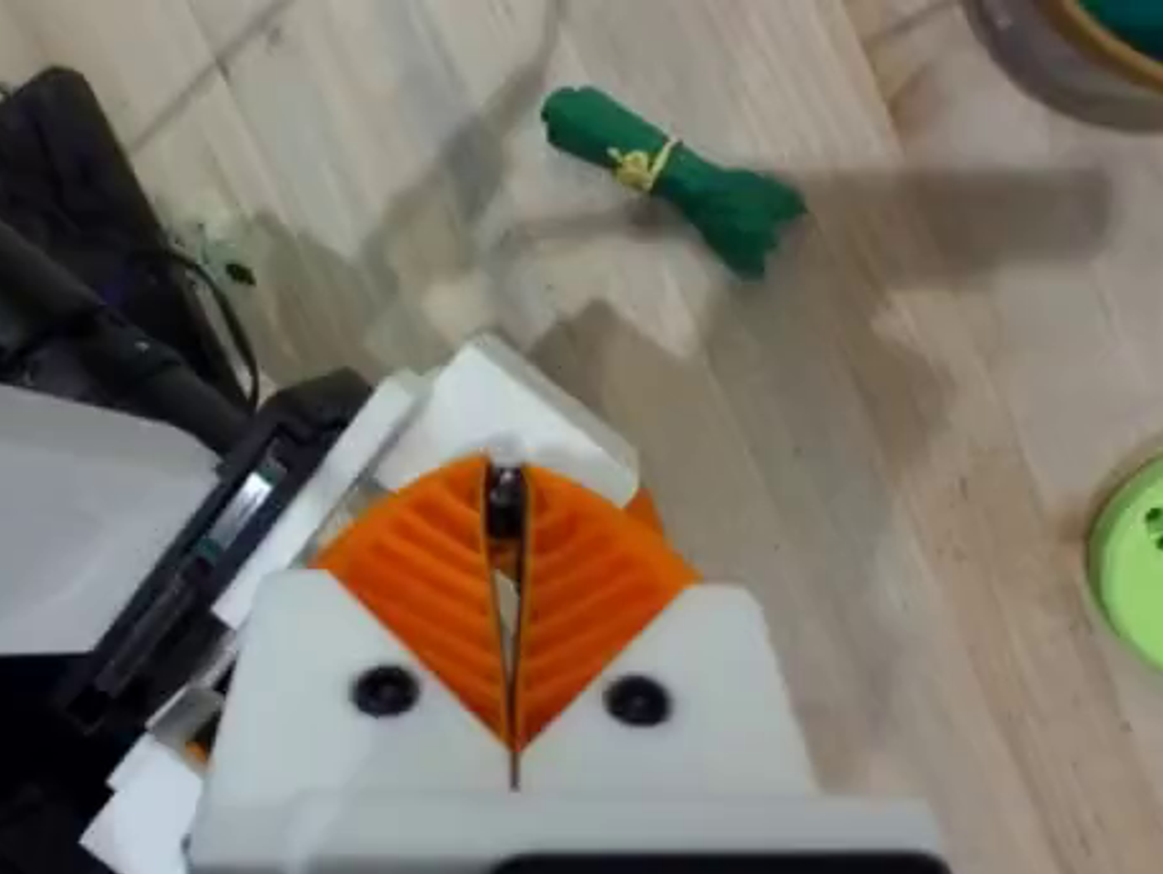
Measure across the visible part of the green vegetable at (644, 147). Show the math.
Actual size ≈ 9.6 cm
Edge pixels: (559, 89), (777, 238)
Size in pixels = √((777 - 559)² + (238 - 89)²) = 264 px
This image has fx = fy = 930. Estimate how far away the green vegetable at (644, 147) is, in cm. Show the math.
Distance from the camera = focal length · actual size / size in pixels = 930 · 9.6 / 264 = 33.8 cm
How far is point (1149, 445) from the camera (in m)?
0.34
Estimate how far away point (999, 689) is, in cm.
37.2
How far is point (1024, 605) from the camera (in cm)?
36.3
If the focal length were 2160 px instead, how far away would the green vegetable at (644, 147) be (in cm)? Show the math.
Distance from the camera = focal length · actual size / size in pixels = 2160 · 9.6 / 264 = 78.5 cm
